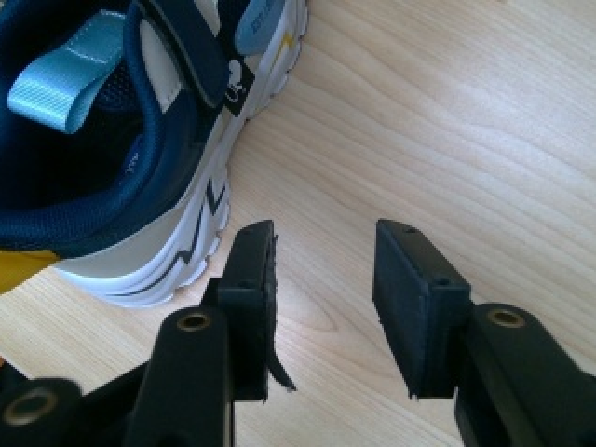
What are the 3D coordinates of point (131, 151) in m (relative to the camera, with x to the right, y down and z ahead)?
(-0.060, -0.026, 0.145)

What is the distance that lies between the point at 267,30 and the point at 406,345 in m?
0.146

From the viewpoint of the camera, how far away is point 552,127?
191 mm

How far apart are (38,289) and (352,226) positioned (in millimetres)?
174

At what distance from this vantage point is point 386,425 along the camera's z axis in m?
0.195

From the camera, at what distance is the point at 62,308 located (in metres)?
0.216

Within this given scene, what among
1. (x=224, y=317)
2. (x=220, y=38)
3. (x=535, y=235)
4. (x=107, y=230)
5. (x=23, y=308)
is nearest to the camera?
(x=224, y=317)

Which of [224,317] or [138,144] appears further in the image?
[138,144]

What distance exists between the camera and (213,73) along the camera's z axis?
0.142 metres

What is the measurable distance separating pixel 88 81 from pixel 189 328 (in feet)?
0.309

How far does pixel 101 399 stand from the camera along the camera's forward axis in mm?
63

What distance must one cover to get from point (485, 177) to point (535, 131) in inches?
1.25

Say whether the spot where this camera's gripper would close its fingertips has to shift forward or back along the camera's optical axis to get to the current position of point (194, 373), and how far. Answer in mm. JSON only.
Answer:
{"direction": "back", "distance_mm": 53}

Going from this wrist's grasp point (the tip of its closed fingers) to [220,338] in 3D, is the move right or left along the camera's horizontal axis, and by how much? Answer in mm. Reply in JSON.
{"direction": "left", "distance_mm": 20}

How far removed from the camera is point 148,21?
0.127 meters

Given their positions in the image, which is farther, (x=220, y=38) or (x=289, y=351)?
(x=289, y=351)

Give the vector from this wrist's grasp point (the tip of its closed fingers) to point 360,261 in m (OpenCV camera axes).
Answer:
(0.023, 0.012, 0.086)

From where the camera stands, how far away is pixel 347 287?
19.9cm

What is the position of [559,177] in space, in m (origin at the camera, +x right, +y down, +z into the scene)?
(0.122, -0.021, 0.190)

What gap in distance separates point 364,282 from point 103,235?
0.121 metres

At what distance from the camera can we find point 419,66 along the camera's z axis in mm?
199

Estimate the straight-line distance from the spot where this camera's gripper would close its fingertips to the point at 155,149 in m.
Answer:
0.064

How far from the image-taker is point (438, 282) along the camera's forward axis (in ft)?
0.252

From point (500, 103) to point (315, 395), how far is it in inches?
6.59

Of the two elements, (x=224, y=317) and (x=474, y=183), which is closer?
(x=224, y=317)

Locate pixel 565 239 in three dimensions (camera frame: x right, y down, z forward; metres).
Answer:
(0.124, 0.007, 0.189)

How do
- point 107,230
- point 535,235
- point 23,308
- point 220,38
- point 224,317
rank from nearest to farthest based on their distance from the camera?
point 224,317 → point 107,230 → point 220,38 → point 535,235 → point 23,308
